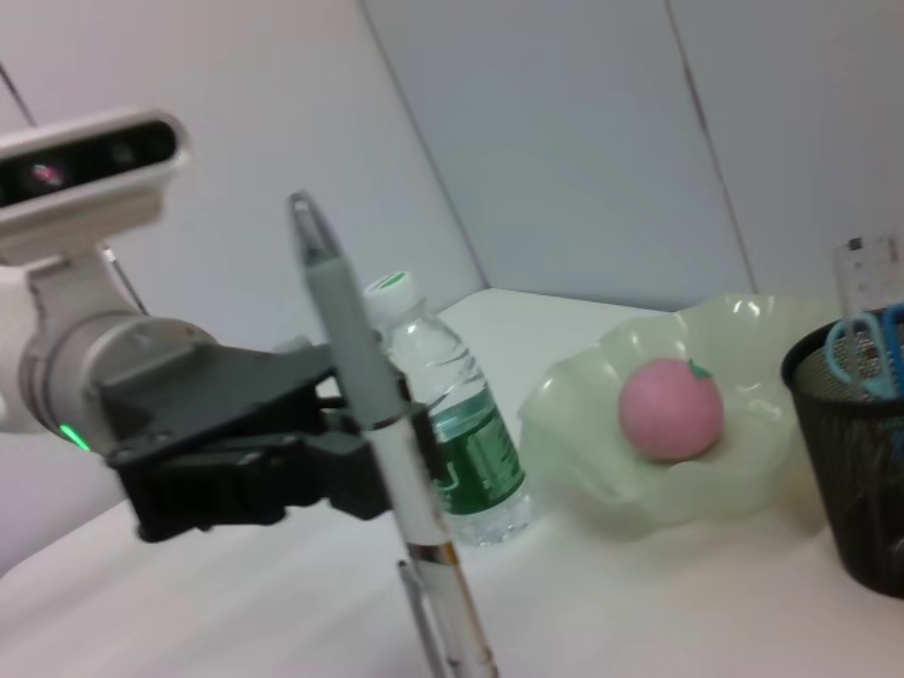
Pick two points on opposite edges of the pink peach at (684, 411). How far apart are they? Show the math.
Actual size ≈ 6.1 cm
Endpoints: (619, 411), (722, 411)
Apparent size = 722 - 619 = 103 px
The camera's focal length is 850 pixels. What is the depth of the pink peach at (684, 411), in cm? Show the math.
Distance from the camera = focal length · actual size / apparent size = 850 · 6.1 / 103 = 50.3 cm
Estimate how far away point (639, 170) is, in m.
0.699
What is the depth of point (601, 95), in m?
0.689
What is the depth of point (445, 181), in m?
0.971
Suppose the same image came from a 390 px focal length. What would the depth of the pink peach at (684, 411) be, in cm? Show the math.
Distance from the camera = focal length · actual size / apparent size = 390 · 6.1 / 103 = 23.1 cm
